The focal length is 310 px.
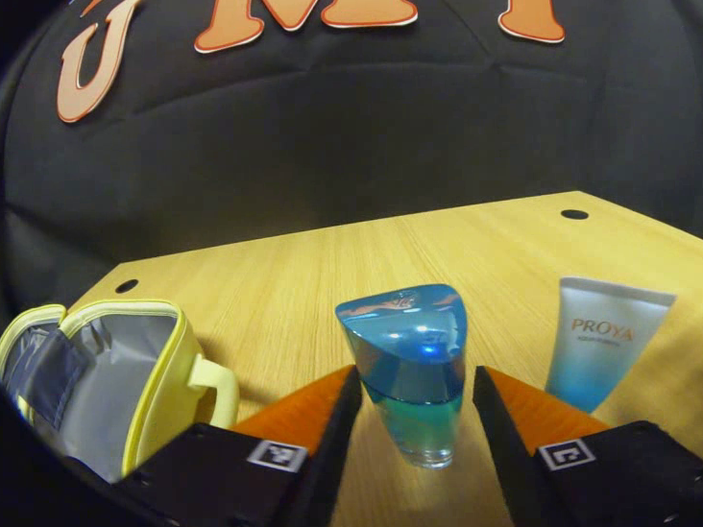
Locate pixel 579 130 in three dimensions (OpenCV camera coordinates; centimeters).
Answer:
(49.0, -33.5, 47.7)

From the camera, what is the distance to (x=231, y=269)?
497 mm

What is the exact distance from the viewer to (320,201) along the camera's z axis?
55.8 centimetres

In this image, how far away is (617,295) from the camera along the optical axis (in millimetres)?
83

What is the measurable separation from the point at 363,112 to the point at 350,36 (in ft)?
0.522

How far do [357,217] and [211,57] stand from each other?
0.445m

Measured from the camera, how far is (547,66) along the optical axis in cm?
39.6

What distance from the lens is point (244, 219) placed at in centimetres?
58.2

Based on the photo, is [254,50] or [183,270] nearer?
[254,50]

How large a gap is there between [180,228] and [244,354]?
0.429 metres

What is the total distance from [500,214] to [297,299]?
39.4 centimetres

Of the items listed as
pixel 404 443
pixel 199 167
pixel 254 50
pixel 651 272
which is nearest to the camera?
pixel 404 443

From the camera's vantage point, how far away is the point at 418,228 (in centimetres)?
51.3

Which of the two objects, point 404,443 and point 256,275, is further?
point 256,275

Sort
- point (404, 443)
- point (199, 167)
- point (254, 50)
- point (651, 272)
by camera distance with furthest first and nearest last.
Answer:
point (199, 167) → point (254, 50) → point (651, 272) → point (404, 443)

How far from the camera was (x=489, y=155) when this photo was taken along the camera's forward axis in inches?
20.19

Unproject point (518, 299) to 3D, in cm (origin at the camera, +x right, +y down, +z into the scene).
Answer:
(17.0, 4.6, 28.3)

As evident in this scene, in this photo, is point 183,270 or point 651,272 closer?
point 651,272

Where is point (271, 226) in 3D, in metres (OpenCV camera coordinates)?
(-0.161, -0.080, 0.591)

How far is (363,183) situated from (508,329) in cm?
39.4

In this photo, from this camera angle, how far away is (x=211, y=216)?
0.575 m

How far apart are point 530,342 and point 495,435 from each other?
16.7 cm

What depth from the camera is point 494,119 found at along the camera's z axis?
468 mm
